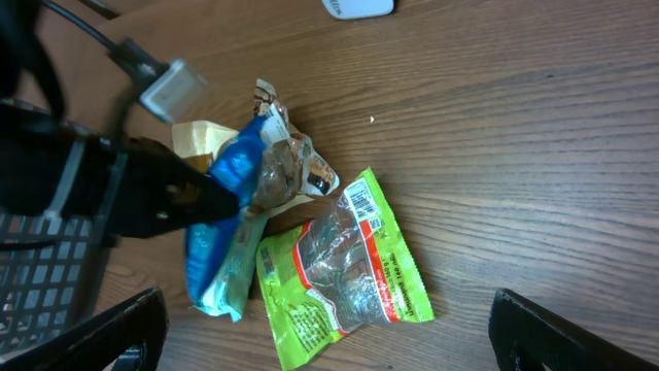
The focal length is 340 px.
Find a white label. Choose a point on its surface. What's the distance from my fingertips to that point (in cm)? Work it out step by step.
Where the fingertips would meet: pixel (325, 306), depth ≈ 9.5 cm
White label: pixel (357, 192), depth ≈ 32.7 cm
Forward = object depth - fingertip depth = 32.7 - 9.5 = 23.2 cm
Right of the fingertips ≈ 3.1 cm
Down from the fingertips ≈ -2.7 cm
Straight-line distance = √(forward² + right² + down²) = √(23.2² + 3.1² + (-2.7)²) = 23.6 cm
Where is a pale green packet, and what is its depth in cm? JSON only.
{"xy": [340, 278], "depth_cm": 30.8}
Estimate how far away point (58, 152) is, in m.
0.199
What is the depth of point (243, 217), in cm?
38.7
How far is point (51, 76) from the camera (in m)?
0.193
